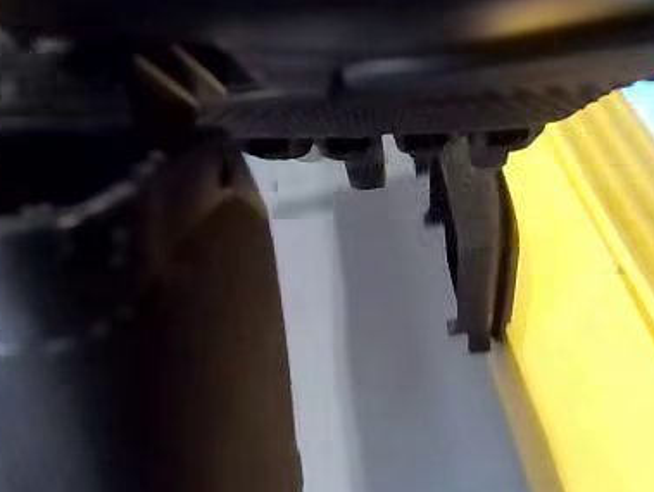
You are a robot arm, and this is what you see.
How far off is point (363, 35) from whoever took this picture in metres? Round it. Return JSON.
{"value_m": 0.06}

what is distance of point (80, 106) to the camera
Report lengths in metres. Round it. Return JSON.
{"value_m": 0.06}

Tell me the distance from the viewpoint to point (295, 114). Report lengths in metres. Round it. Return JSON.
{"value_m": 0.07}

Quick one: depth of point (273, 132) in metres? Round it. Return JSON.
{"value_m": 0.08}

